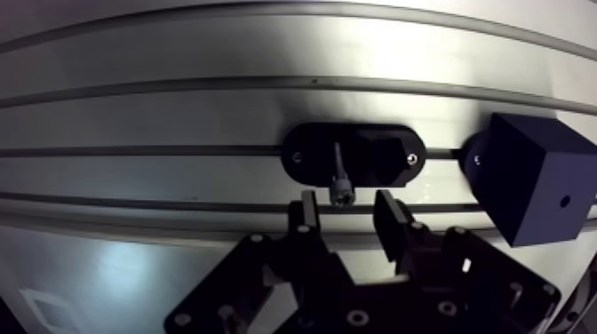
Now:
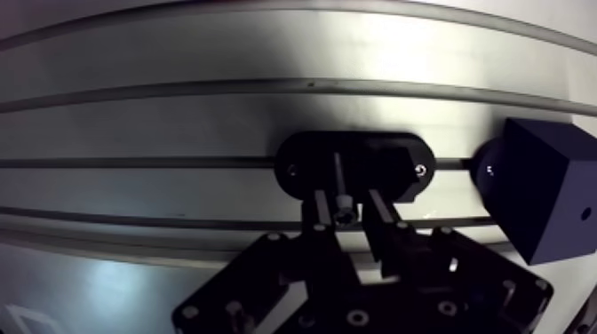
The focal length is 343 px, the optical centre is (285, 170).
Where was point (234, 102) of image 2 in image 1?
[245, 97]
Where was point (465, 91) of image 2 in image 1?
[456, 89]
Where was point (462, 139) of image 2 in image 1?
[451, 132]
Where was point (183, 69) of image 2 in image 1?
[198, 67]
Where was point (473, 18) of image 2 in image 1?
[463, 21]
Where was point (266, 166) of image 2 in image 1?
[273, 154]
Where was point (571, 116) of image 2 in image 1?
[556, 112]
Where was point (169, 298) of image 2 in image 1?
[180, 277]
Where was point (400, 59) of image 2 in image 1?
[394, 59]
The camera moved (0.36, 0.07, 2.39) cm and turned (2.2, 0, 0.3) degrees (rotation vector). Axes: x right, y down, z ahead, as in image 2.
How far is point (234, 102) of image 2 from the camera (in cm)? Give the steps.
Match in image 1: (245, 97)
Lens distortion: small
Corrected for the turn = (245, 97) rotated by (-2.2, 0, -0.3) degrees = (245, 111)
Shift in x = 245 - 234 = 11 px
Pixels from centre = 245 - 285 = -40 px
Depth = (focal length * move right - pixels from centre * move ahead) / shift = (343 * 0.36 - (-40) * 2.39) / 11 = (123.48 - (-95.6)) / 11 = 219.08 / 11 = 19.9 cm
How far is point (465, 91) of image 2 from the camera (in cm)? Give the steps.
Match in image 1: (456, 89)
Lens distortion: too large to triangulate
Estimated depth ~ 19.9 cm
